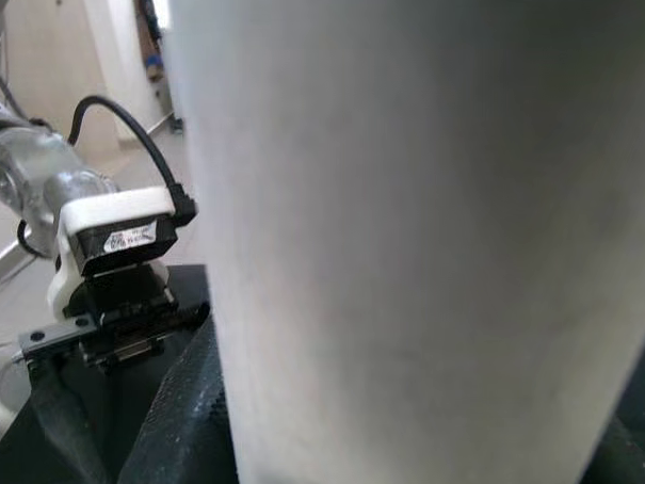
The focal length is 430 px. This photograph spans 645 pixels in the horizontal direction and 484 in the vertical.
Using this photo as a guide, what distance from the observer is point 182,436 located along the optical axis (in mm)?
62

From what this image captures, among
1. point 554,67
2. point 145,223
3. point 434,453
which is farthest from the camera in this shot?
point 145,223

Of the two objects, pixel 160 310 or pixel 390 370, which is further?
pixel 160 310

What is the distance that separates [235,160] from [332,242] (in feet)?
0.049

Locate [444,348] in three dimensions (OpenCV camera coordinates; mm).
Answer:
(15, 13, 54)

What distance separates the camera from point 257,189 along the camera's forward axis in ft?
0.168

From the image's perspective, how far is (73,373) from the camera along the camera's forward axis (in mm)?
225

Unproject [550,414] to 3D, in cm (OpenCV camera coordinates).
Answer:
(3.1, 2.3, 5.9)

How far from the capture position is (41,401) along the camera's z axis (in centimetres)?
20.9

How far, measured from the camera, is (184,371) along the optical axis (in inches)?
2.73

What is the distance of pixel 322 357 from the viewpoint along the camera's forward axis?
57 mm

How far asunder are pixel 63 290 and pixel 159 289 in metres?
0.044

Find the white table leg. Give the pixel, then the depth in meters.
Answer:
[405, 226], 0.048 meters

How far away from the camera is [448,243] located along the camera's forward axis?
4.8 cm

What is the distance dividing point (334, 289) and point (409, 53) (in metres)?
0.027

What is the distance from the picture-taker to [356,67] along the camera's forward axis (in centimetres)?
4.3

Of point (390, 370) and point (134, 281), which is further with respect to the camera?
point (134, 281)

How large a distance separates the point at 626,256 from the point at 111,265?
20.4 cm
